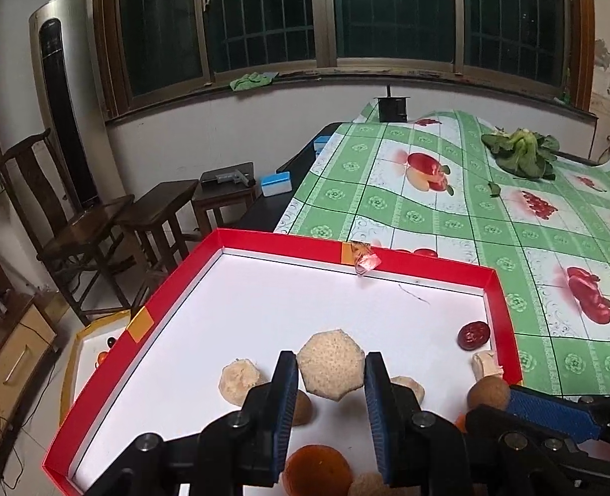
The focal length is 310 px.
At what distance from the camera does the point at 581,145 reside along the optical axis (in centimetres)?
103.2

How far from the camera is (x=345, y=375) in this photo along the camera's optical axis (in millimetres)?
106

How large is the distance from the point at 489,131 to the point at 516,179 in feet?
0.587

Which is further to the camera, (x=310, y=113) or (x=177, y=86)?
(x=177, y=86)

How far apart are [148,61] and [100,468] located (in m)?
1.996

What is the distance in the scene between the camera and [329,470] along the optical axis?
110 millimetres

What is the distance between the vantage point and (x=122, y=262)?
1.474 metres

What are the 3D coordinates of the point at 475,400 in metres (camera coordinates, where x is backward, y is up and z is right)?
(-0.118, -0.071, 0.080)

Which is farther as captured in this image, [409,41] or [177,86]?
[177,86]

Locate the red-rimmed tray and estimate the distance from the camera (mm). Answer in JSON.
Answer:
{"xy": [283, 244], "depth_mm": 281}

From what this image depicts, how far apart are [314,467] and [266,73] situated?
155.1 centimetres

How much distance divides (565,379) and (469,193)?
307 millimetres

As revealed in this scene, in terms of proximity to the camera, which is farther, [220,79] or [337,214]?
[220,79]

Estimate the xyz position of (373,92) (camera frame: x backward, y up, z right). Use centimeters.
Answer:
(-123.6, 70.0, 28.7)

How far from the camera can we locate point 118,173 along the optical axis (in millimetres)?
1558

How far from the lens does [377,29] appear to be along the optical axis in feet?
3.976

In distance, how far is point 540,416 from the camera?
0.095 m

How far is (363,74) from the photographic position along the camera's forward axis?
3.957 ft
